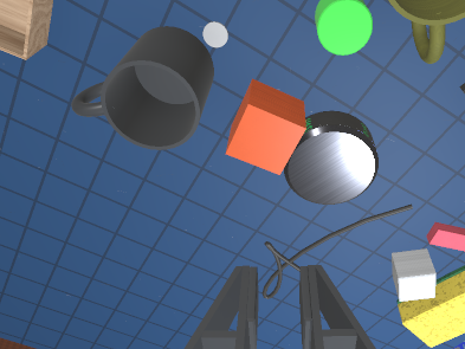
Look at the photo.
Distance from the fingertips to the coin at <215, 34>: 28.8 centimetres.
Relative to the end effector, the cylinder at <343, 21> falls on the right.
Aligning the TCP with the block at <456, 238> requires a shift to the right.
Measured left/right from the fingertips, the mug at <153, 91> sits 10.7 centimetres to the left.
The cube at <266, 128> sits 24.9 centimetres from the gripper's fingertips.
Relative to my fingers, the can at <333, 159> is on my right.
